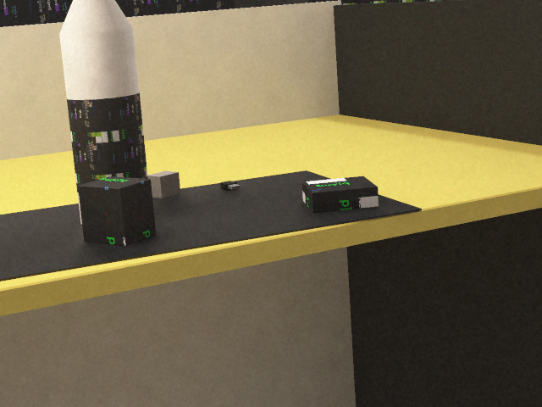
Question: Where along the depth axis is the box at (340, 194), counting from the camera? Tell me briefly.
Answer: 120 centimeters from the camera.

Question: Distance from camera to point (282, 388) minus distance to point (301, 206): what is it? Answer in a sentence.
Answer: The gap is 93 centimeters.

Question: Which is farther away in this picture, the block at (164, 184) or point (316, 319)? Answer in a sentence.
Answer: I think point (316, 319).

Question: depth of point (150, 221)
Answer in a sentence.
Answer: The camera is 113 centimeters from point (150, 221).

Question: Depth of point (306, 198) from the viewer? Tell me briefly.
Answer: About 124 centimeters from the camera.

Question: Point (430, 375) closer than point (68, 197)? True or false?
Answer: False

